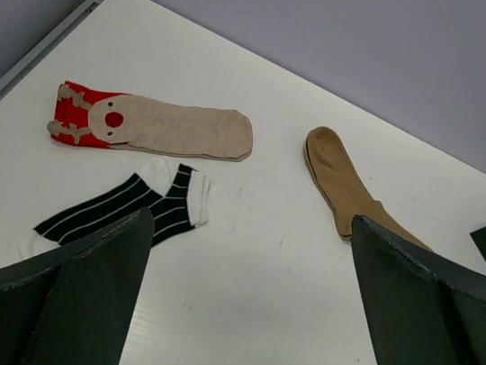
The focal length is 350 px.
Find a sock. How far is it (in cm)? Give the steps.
Pixel: (91, 118)
Endpoints: (55, 110), (252, 144)
Span in pixels = √((252 − 55)² + (144 − 110)²) = 200 px
Real span ≈ 24.4 cm
Depth = focal length × real span / span in pixels = 350 × 24.4 / 200 = 42.7 cm
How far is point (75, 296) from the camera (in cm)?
9.0
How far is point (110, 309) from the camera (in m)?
0.11
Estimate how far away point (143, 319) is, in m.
0.35
